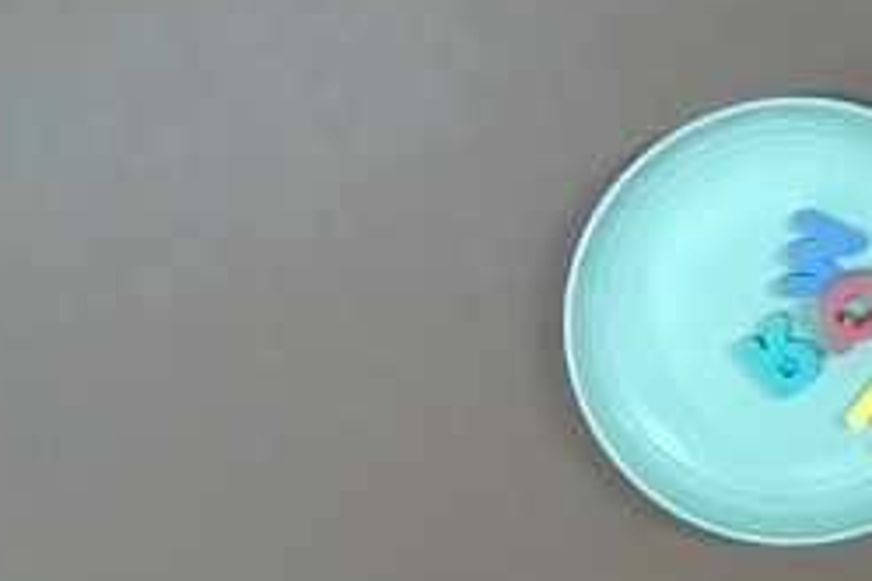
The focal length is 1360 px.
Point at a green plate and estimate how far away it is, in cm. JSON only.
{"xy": [670, 386], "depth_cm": 62.3}
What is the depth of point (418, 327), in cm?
62.9
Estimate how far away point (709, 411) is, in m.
0.625
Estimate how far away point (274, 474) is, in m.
0.648
